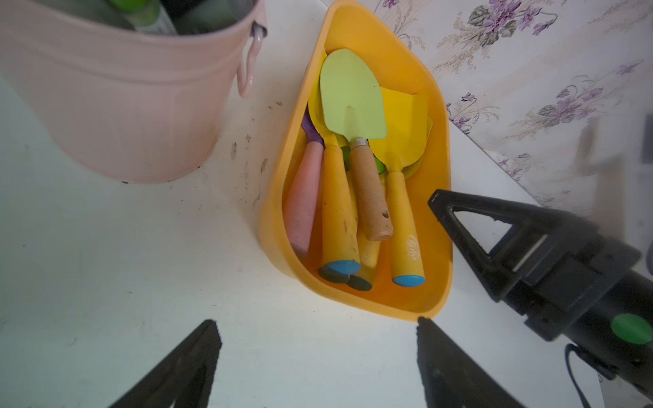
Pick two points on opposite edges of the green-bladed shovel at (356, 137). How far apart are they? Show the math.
Physical size ≈ 18.8 cm
Edge pixels: (345, 48), (370, 240)
Apparent size = √((370 - 345)² + (240 - 48)²) = 194 px
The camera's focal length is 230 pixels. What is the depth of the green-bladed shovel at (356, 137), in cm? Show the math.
Distance = focal length · physical size / apparent size = 230 · 18.8 / 194 = 22.3 cm
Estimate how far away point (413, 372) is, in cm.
22.6
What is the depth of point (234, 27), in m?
0.075
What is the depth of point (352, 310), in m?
0.205
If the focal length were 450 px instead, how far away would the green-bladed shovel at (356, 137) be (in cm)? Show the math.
Distance = focal length · physical size / apparent size = 450 · 18.8 / 194 = 43.6 cm
